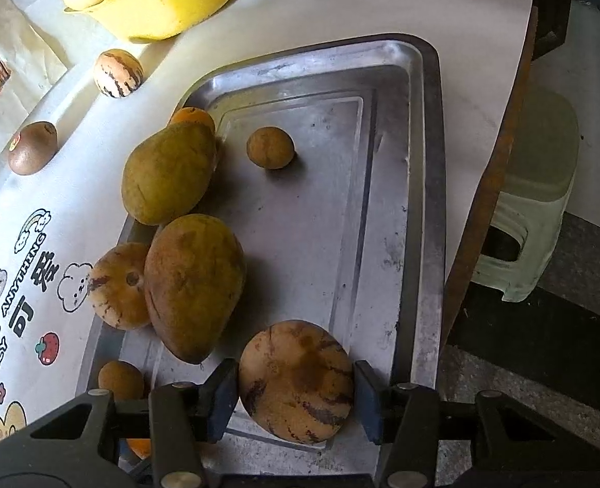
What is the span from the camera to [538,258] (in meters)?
0.584

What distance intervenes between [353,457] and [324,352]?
0.204 ft

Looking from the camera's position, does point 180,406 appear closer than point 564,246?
Yes

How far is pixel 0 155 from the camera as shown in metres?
0.356

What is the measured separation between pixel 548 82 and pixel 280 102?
3.765 ft

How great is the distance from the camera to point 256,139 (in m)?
0.223

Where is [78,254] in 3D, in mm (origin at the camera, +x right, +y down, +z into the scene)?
(-176, 5, 270)

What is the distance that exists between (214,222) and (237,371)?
8.3 cm

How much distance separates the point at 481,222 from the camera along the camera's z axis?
19.0cm

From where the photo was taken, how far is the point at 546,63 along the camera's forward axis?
99.9 cm

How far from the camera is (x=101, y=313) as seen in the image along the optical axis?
192 mm

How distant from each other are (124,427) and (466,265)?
16.6 cm

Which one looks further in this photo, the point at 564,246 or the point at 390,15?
the point at 564,246

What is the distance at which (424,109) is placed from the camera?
0.199m

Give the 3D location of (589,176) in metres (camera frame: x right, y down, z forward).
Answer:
(0.780, -0.202, 0.814)

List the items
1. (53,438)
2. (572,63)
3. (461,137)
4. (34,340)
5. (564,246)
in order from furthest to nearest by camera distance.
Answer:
1. (572,63)
2. (564,246)
3. (34,340)
4. (461,137)
5. (53,438)

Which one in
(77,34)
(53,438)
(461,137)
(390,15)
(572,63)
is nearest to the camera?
(53,438)

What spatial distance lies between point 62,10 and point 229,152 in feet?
1.175

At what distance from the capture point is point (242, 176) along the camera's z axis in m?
0.245

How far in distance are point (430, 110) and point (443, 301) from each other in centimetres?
10.7

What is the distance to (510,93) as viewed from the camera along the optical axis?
223 mm

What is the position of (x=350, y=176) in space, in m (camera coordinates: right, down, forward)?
(0.028, -0.039, 0.216)

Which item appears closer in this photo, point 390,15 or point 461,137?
point 461,137
